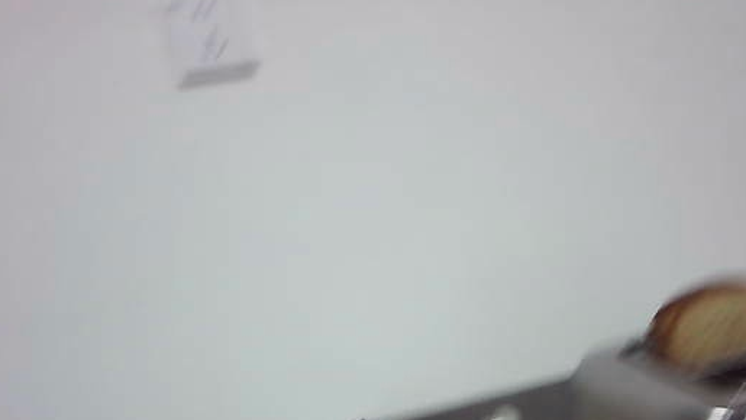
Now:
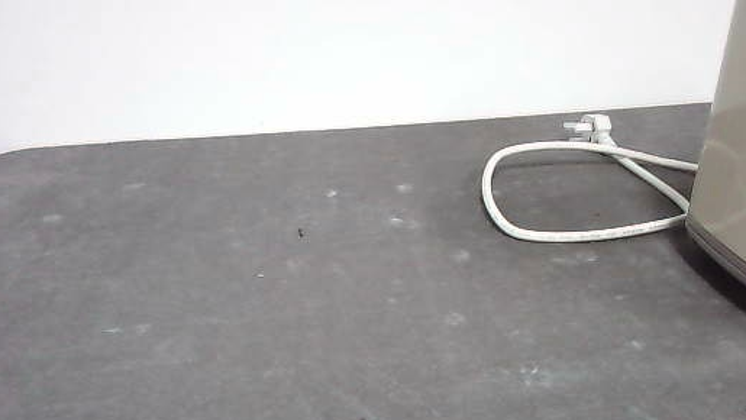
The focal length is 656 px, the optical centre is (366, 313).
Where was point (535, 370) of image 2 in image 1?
out of view
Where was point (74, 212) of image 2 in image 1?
out of view
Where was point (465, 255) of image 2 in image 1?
out of view
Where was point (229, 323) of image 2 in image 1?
out of view
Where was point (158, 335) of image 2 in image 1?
out of view
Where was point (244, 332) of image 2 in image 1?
out of view
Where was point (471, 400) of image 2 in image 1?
out of view
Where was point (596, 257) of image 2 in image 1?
out of view
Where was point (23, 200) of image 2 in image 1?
out of view
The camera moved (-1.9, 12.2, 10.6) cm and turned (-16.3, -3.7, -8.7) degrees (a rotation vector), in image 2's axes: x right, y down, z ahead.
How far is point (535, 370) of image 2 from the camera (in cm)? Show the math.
Same point in image 1: out of view, so can't triangulate
Estimated depth ≈ 35.1 cm
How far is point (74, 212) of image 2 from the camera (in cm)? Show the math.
Same point in image 1: out of view, so can't triangulate
Estimated depth ≈ 55.9 cm
